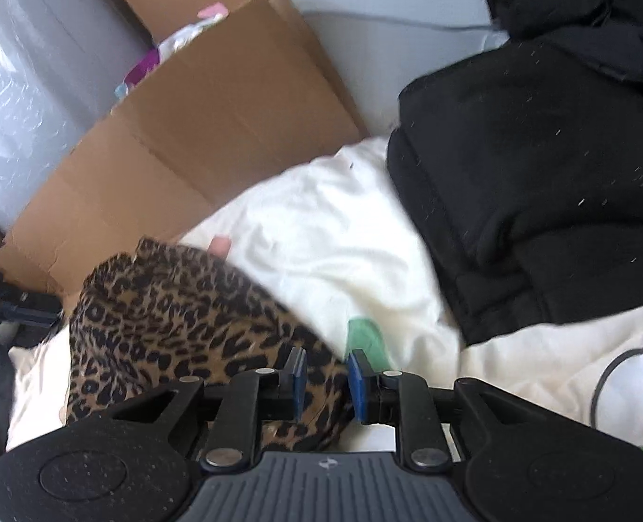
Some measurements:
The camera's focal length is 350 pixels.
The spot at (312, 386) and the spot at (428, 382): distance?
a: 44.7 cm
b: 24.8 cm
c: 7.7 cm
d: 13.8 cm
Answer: c
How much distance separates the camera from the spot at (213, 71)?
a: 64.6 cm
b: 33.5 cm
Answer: b
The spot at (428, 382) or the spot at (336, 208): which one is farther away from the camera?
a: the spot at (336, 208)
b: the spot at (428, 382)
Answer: a
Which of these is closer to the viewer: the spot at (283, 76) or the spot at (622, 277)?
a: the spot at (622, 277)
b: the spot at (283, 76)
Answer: a
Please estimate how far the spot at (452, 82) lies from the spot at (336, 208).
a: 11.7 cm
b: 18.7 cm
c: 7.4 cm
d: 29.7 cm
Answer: b
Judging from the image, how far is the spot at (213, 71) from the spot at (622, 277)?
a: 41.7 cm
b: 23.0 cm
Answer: a
